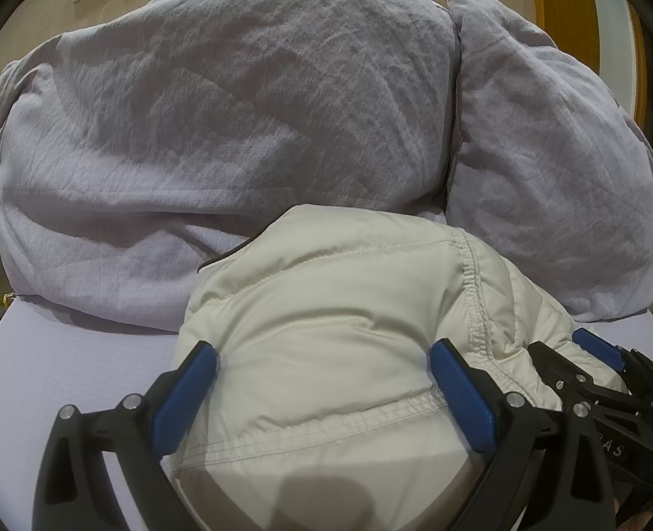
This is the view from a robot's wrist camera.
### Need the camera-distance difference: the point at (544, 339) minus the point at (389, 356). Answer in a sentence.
Depth-wise, the point at (544, 339) exceeds the point at (389, 356) by 3.2 centimetres.

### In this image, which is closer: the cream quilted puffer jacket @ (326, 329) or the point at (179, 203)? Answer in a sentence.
The cream quilted puffer jacket @ (326, 329) and the point at (179, 203) differ in depth, and the closer of them is the cream quilted puffer jacket @ (326, 329).

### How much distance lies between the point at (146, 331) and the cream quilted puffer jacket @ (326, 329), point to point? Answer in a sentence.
From the point at (146, 331) to the cream quilted puffer jacket @ (326, 329) it is 19.8 centimetres.

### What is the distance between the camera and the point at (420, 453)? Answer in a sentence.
Relative to the camera, the point at (420, 453) sits at a depth of 7.6 centimetres.

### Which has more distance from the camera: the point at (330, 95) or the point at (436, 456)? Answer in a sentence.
Measured from the camera, the farther of the point at (436, 456) and the point at (330, 95) is the point at (330, 95).

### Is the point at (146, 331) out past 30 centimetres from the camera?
Nope.

